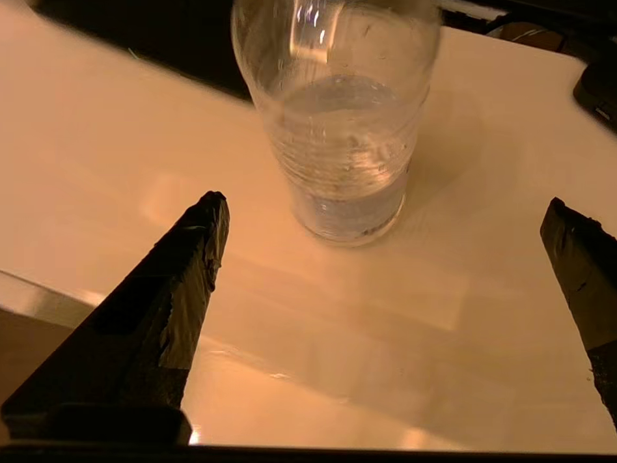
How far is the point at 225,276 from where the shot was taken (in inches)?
9.69

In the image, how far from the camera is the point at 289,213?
0.256m

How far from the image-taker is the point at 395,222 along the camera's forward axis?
246mm

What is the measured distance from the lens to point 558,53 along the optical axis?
0.935ft

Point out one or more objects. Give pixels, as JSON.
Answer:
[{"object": "clear water bottle", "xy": [340, 120]}]
